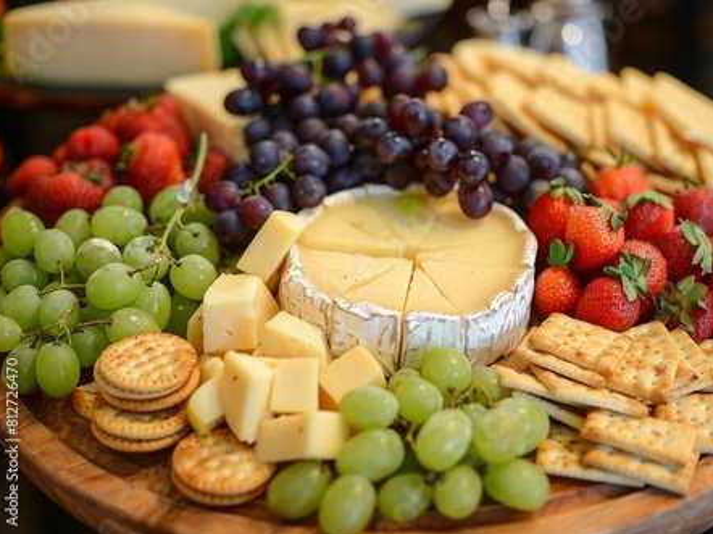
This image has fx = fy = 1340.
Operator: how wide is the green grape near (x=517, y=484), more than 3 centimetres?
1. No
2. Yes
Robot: 1
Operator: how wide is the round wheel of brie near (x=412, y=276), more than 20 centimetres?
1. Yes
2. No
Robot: 2
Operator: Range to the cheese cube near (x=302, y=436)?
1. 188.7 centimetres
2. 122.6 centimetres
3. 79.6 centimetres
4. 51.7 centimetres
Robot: 4
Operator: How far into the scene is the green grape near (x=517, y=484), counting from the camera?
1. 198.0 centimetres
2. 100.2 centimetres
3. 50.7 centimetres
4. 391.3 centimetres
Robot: 3
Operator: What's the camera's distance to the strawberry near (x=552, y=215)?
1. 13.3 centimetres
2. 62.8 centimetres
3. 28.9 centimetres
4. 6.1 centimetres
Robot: 2
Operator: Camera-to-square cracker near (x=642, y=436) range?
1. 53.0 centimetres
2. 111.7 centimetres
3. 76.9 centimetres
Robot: 1
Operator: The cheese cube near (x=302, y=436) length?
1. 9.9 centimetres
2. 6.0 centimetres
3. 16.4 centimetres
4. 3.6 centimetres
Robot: 4
